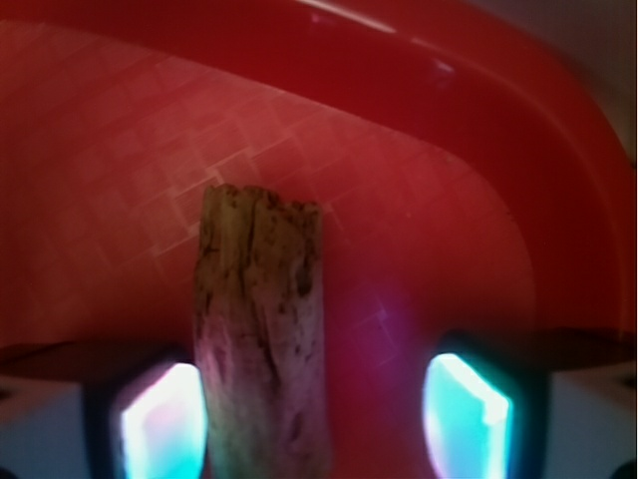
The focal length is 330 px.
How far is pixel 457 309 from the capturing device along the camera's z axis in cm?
7.9

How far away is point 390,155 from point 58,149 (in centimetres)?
7.9

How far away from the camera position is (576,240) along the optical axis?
0.244 ft

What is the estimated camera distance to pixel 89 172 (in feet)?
0.24

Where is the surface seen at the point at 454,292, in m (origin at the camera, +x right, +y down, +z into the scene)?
(0.036, 0.012, 0.078)

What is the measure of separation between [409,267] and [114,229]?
7.1 centimetres

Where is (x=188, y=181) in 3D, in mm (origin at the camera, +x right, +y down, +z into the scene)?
(-27, -15, 78)

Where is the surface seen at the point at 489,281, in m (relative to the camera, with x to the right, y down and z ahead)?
(0.046, 0.009, 0.079)

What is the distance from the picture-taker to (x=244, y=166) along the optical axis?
79 millimetres

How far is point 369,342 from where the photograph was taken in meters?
0.08

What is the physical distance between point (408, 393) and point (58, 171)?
9.9cm

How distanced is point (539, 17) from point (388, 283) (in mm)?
87

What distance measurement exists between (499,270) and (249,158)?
6.7 cm

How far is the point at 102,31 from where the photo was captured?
0.237 feet

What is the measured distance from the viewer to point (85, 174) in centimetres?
7.5

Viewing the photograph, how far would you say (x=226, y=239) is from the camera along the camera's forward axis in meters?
0.06

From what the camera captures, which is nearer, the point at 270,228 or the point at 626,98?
the point at 270,228

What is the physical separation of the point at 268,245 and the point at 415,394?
0.05 m

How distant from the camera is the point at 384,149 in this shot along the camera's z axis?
0.08 meters
